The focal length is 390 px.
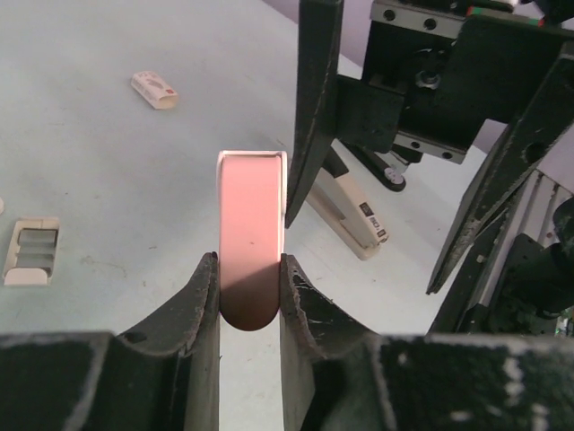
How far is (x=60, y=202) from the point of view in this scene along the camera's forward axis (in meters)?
0.336

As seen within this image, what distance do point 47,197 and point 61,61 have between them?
0.722ft

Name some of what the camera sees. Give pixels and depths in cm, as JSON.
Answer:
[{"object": "small pink stapler", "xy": [250, 206], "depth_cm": 13.8}, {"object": "little open box", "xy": [11, 256], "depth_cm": 28.3}, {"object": "staples", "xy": [37, 244], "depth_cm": 30.0}]

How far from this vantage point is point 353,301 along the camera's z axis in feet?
1.268

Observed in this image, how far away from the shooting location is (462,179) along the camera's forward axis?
1.974ft

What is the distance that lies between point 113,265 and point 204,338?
0.920 ft

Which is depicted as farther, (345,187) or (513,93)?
(345,187)

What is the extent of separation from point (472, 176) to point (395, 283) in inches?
11.39

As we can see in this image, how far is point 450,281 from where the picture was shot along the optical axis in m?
0.455

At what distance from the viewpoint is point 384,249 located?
0.448m

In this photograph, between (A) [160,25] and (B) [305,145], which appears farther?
(A) [160,25]

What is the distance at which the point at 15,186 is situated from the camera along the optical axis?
33.0 centimetres

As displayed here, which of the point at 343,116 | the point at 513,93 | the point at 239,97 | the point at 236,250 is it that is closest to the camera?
the point at 236,250

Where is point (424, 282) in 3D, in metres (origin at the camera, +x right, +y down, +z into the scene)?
(0.151, 0.074, 0.438)

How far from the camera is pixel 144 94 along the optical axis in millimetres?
457

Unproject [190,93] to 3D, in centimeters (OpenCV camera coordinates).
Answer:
(-12.9, -16.1, 50.3)

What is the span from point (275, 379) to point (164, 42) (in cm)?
49.4

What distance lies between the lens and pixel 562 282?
0.425 meters
